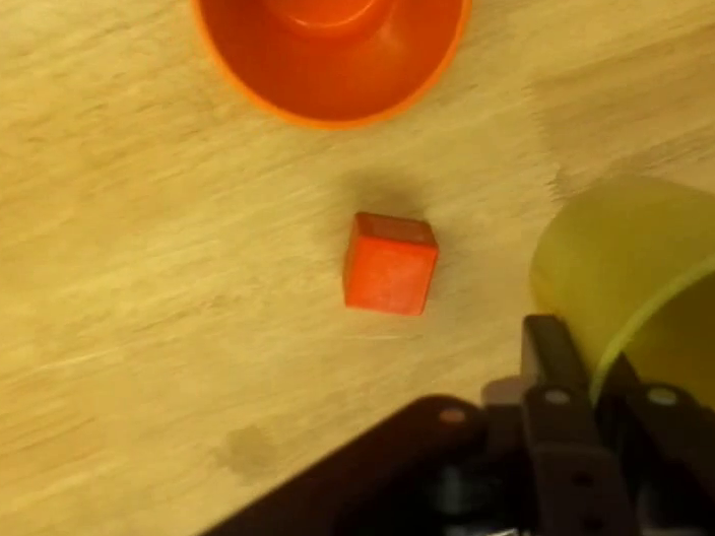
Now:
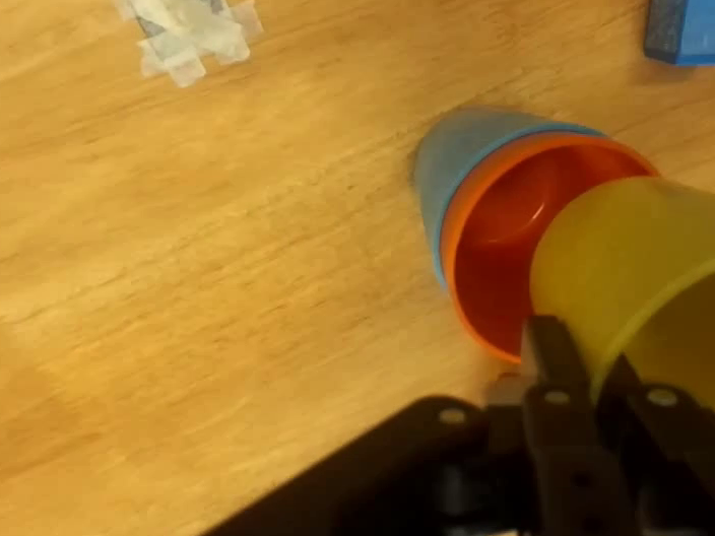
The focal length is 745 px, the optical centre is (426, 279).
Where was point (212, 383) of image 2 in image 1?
[30, 189]
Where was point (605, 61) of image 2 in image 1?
out of view
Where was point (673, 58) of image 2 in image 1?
out of view
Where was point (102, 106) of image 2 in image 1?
out of view
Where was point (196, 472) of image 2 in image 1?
[21, 290]
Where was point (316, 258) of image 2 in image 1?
[136, 53]
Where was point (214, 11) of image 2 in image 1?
out of view
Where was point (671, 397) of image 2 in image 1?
on the gripper
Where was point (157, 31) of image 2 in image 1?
out of view
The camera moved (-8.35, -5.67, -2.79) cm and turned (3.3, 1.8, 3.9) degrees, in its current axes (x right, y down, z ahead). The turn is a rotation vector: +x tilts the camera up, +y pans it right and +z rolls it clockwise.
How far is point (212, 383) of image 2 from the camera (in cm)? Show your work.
Same point in image 1: (30, 189)
Lens distortion: small
Corrected for the turn = (30, 189) rotated by (-3.3, -1.8, -3.9) degrees = (-3, 259)
Disparity in x = -3 - 212 = -215 px
Pixels from centre = -3 - 426 = -429 px
Depth = (focal length * move right - pixels from centre * move ahead) / disparity = (745 * (-8.35) - (-429) * (-2.79)) / (-215) = (-6220.75 - 1196.91) / (-215) = -7417.66 / (-215) = 34.5 cm
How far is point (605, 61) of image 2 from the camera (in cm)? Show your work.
Same point in image 1: out of view, so can't triangulate
Depth by eye ~ 32.2 cm
